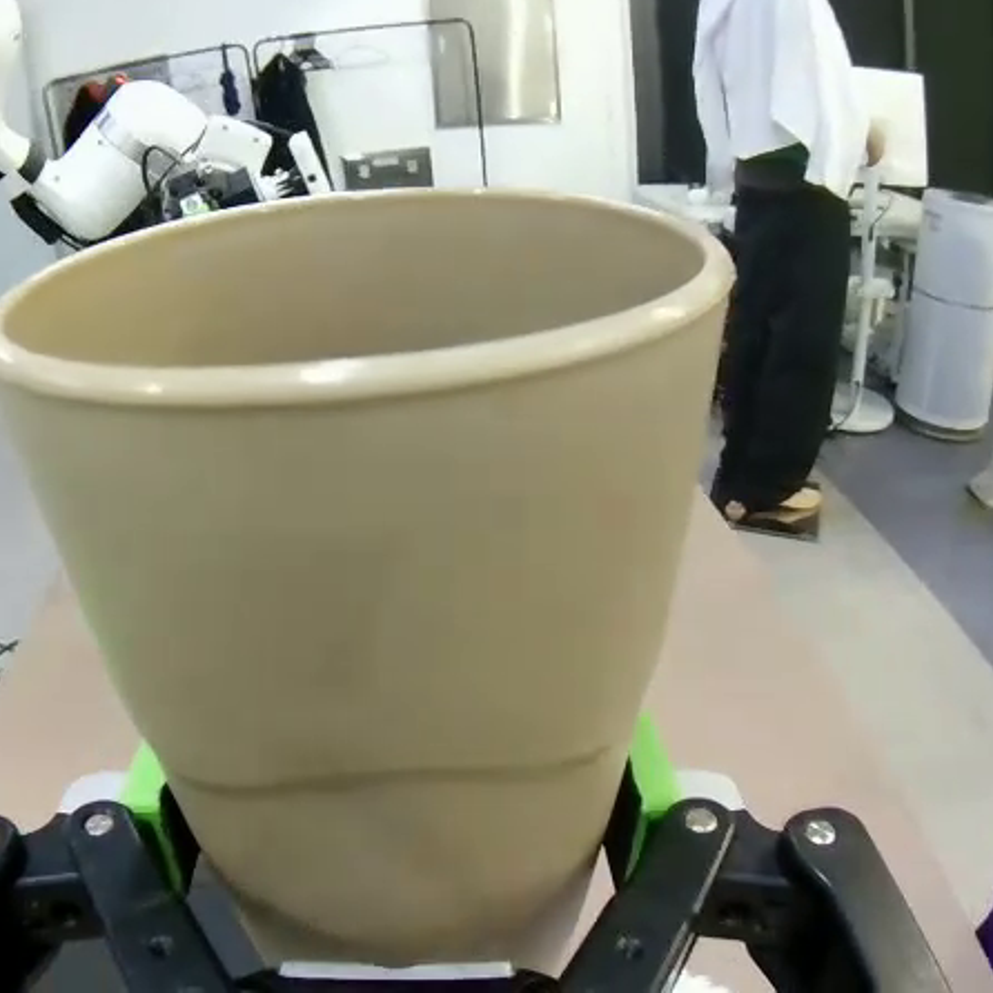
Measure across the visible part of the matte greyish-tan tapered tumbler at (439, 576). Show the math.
Physical size: about 6.2 cm
Edge pixels: (70, 576), (675, 576)
Size in the image = 675 - 70 = 605 px
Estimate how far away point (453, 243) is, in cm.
11.9
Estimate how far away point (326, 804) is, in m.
0.083
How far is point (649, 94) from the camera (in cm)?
354.0
